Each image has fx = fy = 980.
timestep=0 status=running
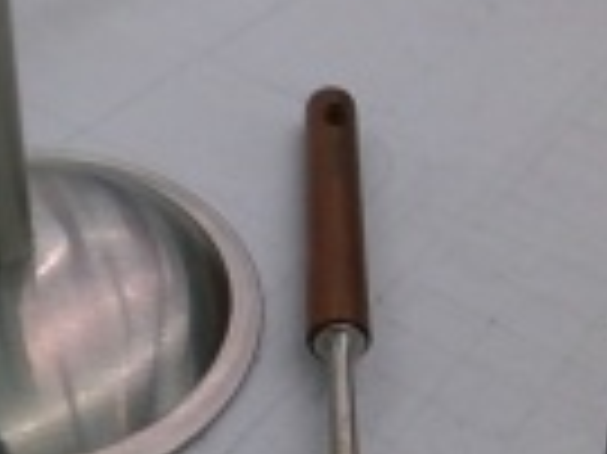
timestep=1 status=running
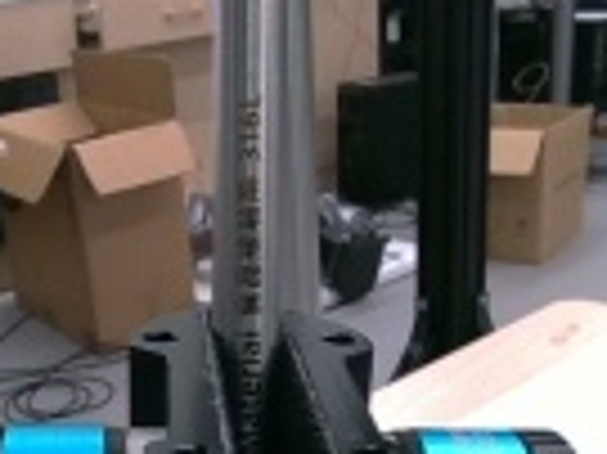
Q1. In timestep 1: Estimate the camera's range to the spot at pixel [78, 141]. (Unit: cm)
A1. 221.1 cm

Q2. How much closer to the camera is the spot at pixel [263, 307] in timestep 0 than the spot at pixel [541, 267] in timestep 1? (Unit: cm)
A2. 257.9 cm

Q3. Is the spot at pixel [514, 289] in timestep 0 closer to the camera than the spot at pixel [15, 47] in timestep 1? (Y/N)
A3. Y

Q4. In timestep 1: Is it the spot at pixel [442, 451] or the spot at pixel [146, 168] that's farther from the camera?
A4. The spot at pixel [146, 168]

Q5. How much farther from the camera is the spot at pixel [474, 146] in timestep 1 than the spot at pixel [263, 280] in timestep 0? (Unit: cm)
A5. 125.4 cm

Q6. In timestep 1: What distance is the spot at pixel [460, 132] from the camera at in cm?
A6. 154.0 cm

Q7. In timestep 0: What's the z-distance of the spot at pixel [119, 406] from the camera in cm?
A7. 24.8 cm

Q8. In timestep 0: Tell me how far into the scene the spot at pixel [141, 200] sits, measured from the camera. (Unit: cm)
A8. 31.5 cm

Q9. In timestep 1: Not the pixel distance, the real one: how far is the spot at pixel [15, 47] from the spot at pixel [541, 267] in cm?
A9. 160.4 cm

